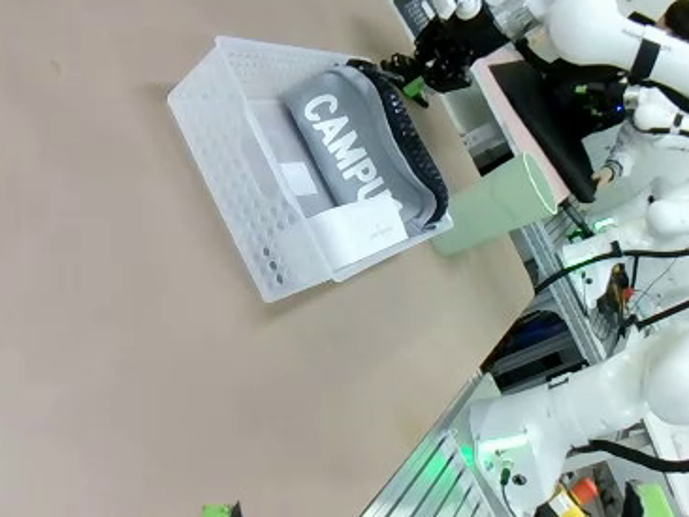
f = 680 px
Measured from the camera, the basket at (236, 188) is 53.0 cm away.
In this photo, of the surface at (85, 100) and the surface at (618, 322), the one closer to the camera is the surface at (85, 100).
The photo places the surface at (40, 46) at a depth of 45.5 cm.
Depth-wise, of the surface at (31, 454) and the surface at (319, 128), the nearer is the surface at (31, 454).
